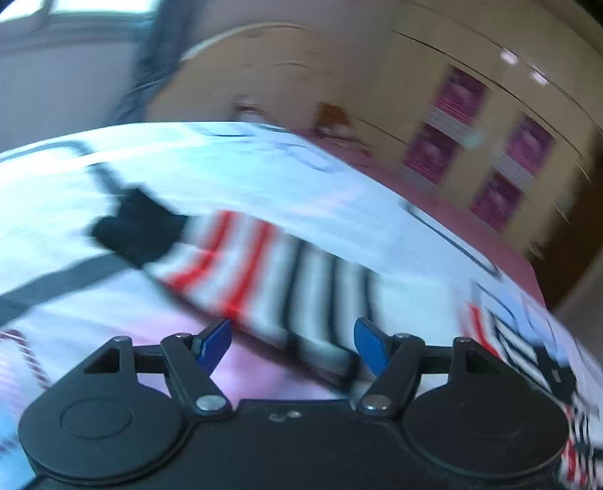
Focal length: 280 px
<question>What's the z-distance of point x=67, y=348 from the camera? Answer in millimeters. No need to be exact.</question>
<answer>Approx. 109 mm.</answer>
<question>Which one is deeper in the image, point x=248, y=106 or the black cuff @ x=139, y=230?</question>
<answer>Point x=248, y=106.</answer>
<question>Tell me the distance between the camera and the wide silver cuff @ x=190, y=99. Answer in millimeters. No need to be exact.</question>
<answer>Not in this picture.</answer>
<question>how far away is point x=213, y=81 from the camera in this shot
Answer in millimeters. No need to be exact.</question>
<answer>Approx. 838 mm.</answer>
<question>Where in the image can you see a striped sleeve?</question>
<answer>x=271, y=279</answer>
